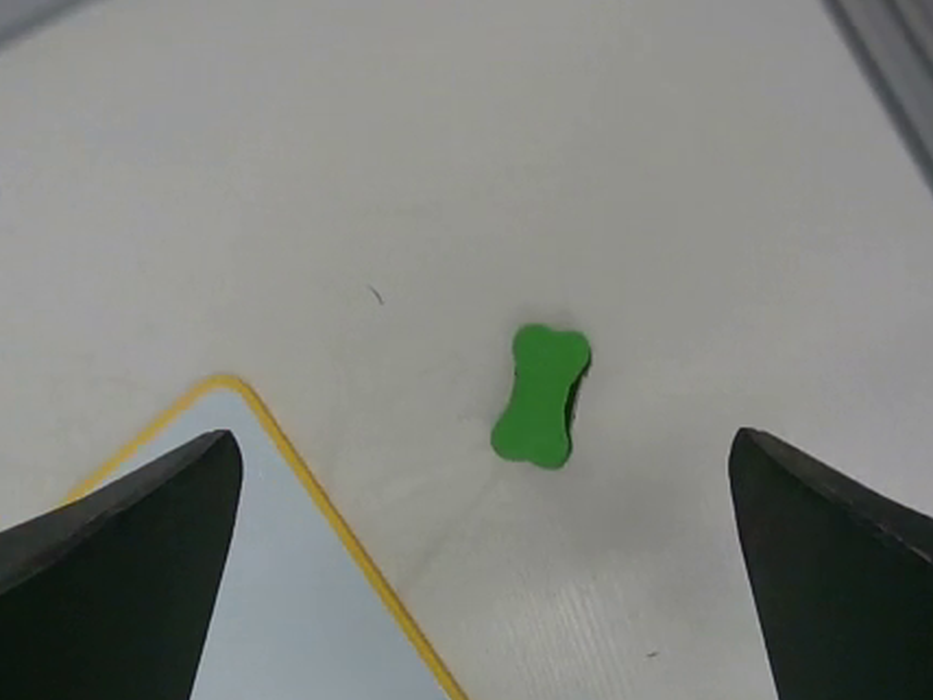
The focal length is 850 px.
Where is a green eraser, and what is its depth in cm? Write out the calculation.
Position in the image: (552, 360)
Endpoints: (526, 461), (555, 329)
Size in the image = √((555 − 526)² + (461 − 329)²) = 135 px
Actual size ≈ 7.1 cm
Distance from the camera = focal length × actual size / size in the image = 850 × 7.1 / 135 = 44.7 cm
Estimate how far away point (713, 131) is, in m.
0.467
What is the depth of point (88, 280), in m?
0.538
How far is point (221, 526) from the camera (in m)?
0.141
